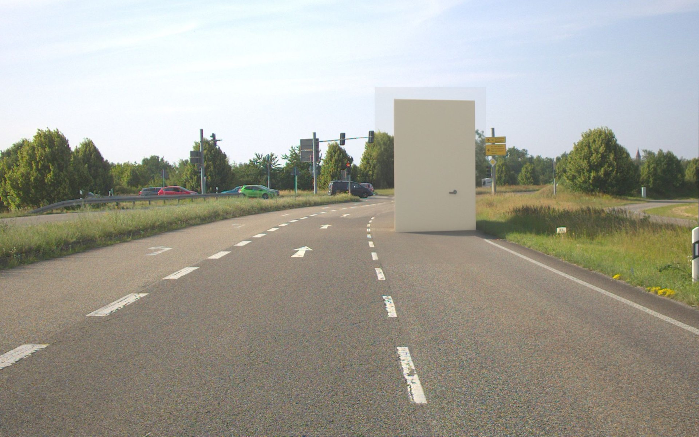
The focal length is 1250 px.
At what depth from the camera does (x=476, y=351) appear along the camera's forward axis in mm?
11665

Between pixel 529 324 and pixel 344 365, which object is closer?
pixel 344 365

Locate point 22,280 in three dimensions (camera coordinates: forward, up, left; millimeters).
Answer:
(19771, -1052, 5145)

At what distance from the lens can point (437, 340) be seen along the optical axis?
12.4 meters

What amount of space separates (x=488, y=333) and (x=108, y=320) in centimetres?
425

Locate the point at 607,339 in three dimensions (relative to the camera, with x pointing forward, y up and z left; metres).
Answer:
(12.69, -1.27, -2.65)

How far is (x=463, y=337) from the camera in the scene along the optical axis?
12.7 m

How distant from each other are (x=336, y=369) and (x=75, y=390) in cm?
222

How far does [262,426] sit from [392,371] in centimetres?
253

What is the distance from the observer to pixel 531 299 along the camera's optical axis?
17.2 m

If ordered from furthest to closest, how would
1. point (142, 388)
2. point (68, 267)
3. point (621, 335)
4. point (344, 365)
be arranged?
point (68, 267), point (621, 335), point (344, 365), point (142, 388)

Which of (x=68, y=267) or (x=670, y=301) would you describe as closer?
(x=670, y=301)

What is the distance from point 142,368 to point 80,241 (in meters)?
19.7

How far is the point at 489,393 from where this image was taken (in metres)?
9.20

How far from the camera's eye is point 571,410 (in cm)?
854

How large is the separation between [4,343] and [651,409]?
6.32 metres

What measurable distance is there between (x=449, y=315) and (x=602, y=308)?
2.41 m

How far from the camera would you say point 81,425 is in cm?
795

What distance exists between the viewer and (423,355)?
11.3 meters

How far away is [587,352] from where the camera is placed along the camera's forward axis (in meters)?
11.5

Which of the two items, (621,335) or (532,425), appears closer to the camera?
(532,425)

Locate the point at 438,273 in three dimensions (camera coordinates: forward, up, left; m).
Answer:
(21.91, -1.04, -1.61)

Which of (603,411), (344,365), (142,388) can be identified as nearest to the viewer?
(603,411)
